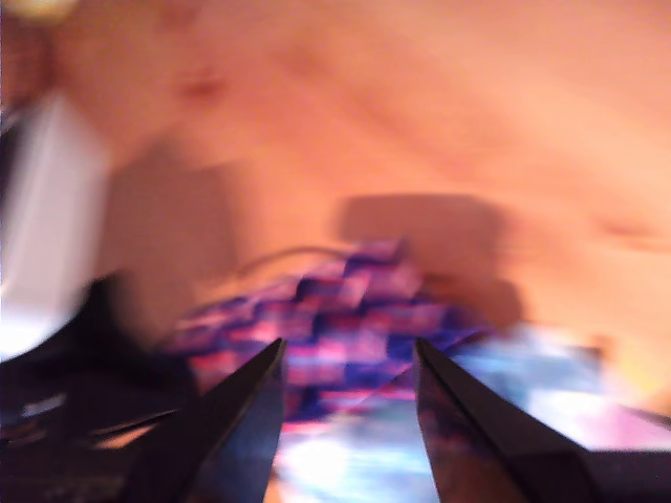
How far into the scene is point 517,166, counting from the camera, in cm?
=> Approx. 27 centimetres.
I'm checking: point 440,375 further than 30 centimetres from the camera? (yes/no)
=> No.
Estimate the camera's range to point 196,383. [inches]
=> Approx. 10 inches.
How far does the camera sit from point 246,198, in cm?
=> Approx. 31 centimetres.
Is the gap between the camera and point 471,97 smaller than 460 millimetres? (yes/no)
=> Yes.
